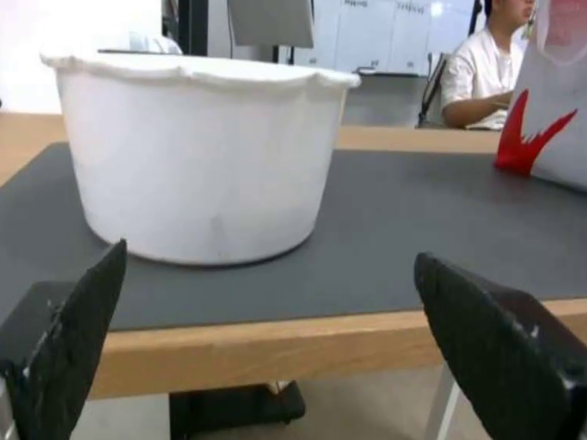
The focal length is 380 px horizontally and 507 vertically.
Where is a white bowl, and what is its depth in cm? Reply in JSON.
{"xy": [202, 153], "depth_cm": 22.4}
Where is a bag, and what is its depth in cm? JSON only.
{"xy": [555, 138], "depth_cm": 48.3}
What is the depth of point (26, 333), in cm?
8.5
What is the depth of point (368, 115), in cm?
321.8
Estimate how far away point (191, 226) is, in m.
0.245
